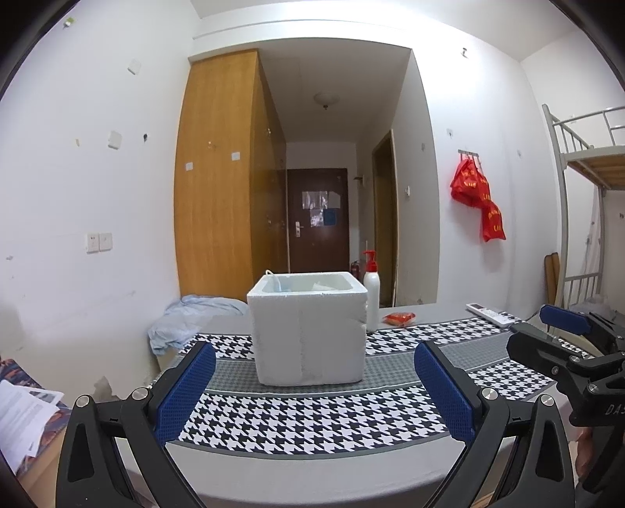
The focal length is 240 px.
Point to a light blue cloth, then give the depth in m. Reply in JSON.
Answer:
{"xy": [187, 319], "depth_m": 1.277}

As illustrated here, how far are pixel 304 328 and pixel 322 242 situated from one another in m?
3.761

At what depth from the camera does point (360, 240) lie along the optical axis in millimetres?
3914

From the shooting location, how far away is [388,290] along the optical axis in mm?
3043

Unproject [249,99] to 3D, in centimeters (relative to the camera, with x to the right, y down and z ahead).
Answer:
(-46.8, -123.9, 135.5)

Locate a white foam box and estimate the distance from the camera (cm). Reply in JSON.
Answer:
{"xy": [308, 330], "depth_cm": 34.8}

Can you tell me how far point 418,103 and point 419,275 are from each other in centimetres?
139.7

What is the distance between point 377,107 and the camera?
2.368 metres

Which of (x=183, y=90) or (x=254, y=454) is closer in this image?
(x=254, y=454)

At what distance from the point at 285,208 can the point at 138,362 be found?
3196mm

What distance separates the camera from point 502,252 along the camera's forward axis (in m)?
1.468

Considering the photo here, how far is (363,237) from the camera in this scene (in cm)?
370.3

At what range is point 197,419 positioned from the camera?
0.269 meters

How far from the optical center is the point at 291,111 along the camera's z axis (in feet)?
8.456

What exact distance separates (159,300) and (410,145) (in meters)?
2.232

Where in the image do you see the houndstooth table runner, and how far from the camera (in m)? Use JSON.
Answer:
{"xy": [312, 414], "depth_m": 0.300}

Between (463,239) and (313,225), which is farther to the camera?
(313,225)

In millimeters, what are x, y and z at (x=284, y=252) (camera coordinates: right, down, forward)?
(-453, -292, 3565)

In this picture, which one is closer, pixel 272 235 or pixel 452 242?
pixel 452 242

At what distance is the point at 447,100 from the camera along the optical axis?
1.265 meters
